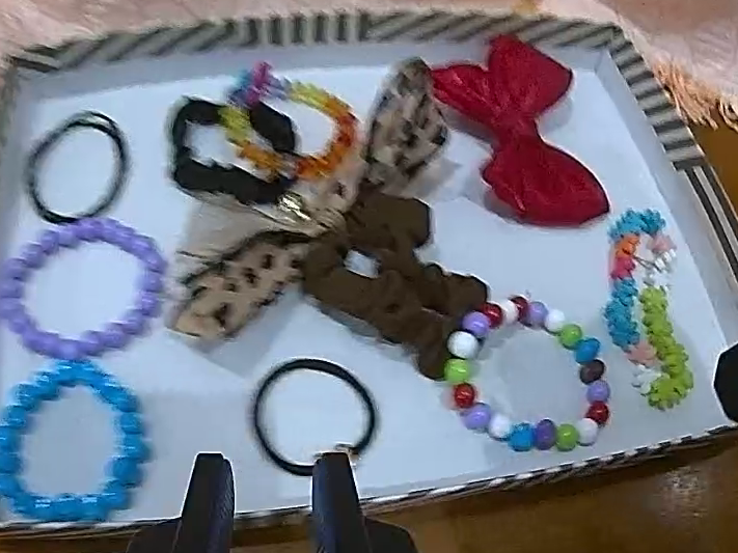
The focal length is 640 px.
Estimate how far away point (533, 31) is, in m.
0.298
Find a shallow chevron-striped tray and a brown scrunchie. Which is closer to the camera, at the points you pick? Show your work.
Shallow chevron-striped tray: pixel (618, 120), depth: about 30.3 cm
Brown scrunchie: pixel (416, 303), depth: about 22.6 cm
Depths: 22.6 < 30.3
Closer: brown scrunchie
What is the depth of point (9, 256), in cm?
26.0
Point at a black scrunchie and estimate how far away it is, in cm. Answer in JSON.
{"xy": [197, 176], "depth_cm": 26.6}
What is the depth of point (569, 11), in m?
0.332
